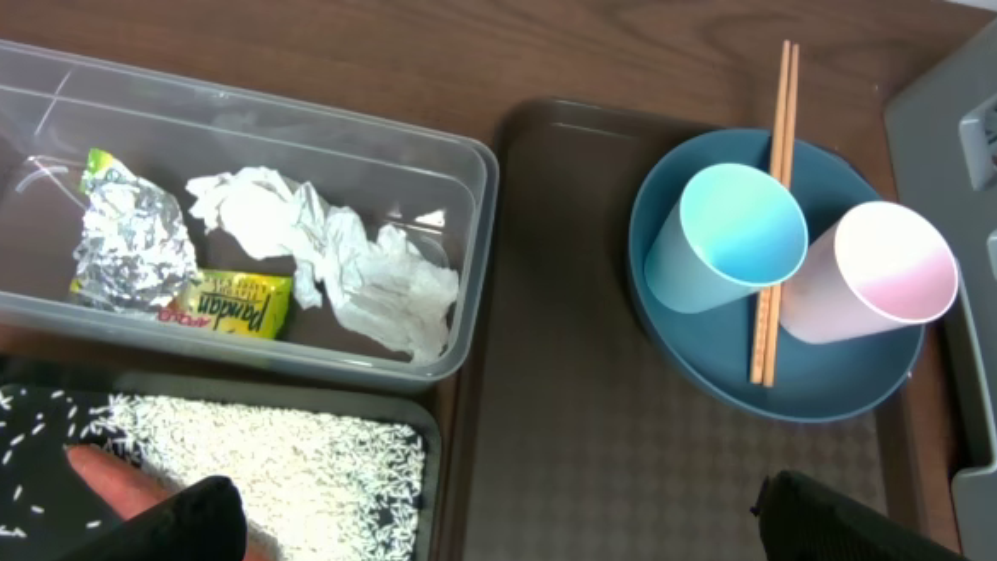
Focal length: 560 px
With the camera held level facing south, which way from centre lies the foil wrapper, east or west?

East

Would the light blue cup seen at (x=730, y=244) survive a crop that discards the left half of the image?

Yes

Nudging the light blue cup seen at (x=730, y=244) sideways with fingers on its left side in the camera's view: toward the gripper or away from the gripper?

Away from the gripper

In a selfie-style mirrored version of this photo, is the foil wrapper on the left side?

No

